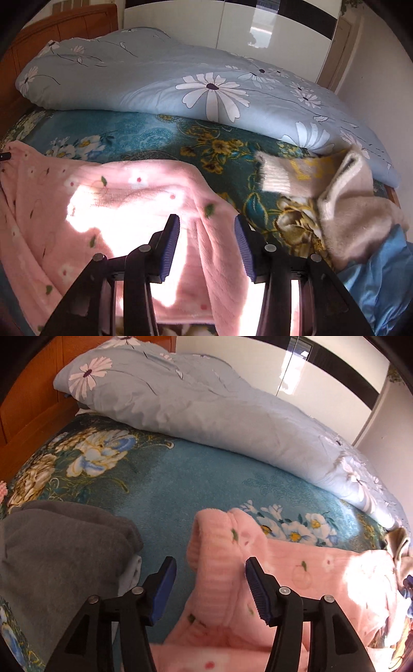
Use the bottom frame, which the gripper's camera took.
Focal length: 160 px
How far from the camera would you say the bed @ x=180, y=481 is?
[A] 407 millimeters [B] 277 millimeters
[B]
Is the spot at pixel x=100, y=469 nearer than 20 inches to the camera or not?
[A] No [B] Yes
[B]
